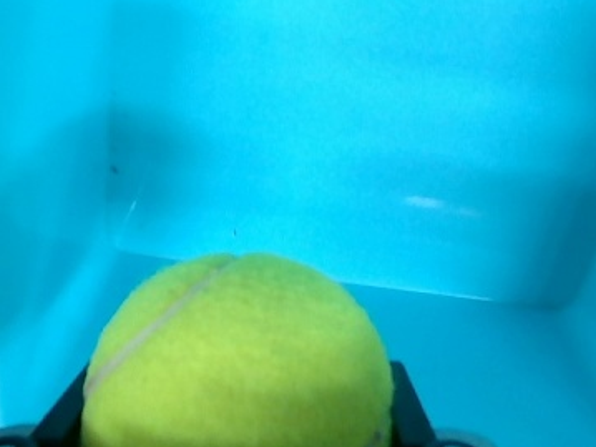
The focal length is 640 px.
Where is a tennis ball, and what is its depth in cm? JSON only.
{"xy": [239, 378], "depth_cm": 12.1}
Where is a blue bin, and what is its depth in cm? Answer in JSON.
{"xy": [445, 29], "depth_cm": 24.6}
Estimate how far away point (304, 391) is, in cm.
12.1
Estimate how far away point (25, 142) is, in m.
0.19
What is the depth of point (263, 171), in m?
0.28
